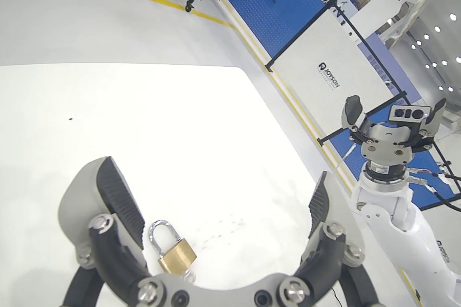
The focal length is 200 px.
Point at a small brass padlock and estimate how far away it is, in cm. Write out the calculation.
Position in the image: (178, 258)
Edges: (158, 262), (187, 242)
Size in pixels = √((187 - 158)² + (262 - 242)²) = 35 px
True size ≈ 4.4 cm
Depth = focal length · true size / size in pixels = 200 · 4.4 / 35 = 25.1 cm
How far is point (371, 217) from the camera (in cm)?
37.3
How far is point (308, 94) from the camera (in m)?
2.800
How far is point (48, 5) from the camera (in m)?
1.045
